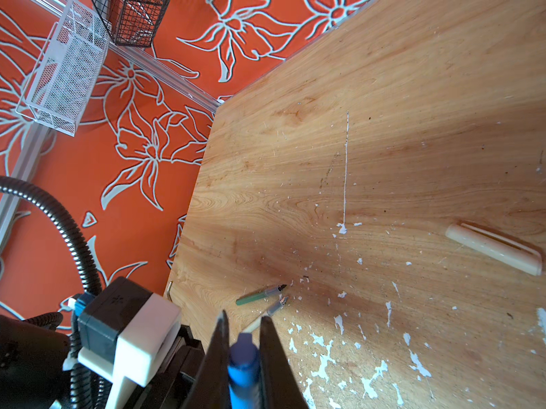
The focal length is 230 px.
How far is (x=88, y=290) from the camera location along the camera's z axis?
122 mm

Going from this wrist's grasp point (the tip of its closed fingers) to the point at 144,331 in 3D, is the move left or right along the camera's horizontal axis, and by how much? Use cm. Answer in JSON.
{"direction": "left", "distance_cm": 5.2}

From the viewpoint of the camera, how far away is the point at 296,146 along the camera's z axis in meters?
0.436

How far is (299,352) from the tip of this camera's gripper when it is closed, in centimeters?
26.1

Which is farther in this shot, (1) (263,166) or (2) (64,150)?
(2) (64,150)

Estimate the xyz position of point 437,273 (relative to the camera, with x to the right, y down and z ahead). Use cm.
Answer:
(15.3, 6.0, 23.9)

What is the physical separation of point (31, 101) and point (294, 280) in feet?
1.981

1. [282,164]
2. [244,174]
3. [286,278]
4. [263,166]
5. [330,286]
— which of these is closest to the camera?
[330,286]

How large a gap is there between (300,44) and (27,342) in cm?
63.7

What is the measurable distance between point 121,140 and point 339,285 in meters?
0.700

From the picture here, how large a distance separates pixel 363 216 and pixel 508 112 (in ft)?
0.507

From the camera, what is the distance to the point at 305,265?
1.139ft

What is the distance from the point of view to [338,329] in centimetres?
28.8

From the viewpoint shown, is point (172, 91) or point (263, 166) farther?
point (172, 91)

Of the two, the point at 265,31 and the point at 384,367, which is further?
the point at 265,31

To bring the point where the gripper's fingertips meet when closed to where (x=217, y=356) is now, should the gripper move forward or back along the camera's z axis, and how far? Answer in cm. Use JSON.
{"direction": "back", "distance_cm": 2.4}

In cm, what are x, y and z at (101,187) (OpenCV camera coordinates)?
(-50.0, -4.6, 61.1)

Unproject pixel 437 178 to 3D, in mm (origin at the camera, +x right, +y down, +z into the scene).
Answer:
(169, -26, 261)

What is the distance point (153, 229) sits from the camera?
0.707m

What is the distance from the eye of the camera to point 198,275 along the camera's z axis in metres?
0.564

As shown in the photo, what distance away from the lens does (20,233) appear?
0.498 m

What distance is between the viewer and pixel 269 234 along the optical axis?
1.375 feet

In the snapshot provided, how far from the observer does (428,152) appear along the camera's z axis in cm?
27.5

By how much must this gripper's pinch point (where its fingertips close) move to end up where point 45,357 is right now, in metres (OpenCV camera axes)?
(-0.148, 0.055, 0.052)

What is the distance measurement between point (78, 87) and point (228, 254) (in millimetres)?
495

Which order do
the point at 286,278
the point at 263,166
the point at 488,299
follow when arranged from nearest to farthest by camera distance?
1. the point at 488,299
2. the point at 286,278
3. the point at 263,166

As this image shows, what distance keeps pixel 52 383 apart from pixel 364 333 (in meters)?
0.280
